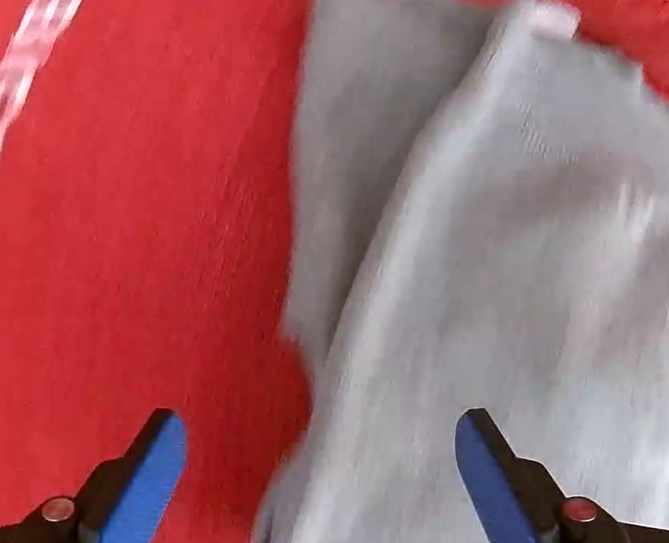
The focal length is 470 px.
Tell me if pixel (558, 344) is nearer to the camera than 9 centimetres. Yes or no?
No.

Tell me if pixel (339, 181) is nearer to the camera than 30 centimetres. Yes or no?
Yes.

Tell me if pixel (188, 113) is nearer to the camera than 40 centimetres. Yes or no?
Yes.

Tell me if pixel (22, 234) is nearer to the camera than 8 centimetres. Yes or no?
No.

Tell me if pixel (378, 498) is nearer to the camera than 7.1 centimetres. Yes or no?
No.

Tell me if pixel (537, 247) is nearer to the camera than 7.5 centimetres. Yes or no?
No.

